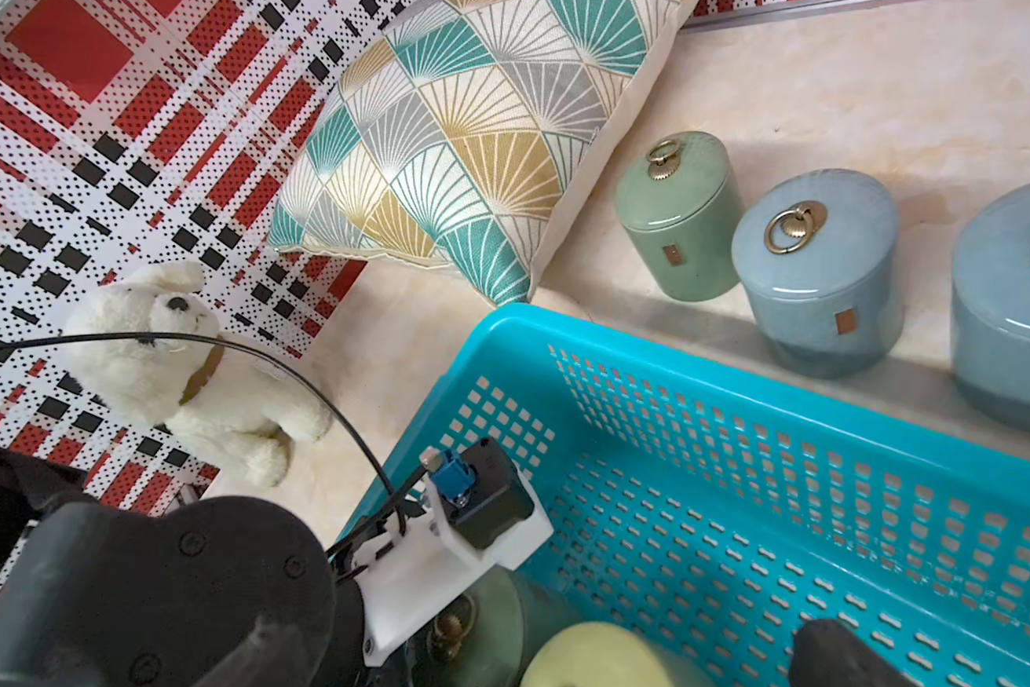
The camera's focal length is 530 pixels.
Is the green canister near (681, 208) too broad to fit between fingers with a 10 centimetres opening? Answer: no
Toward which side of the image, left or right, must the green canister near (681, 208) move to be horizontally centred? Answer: left
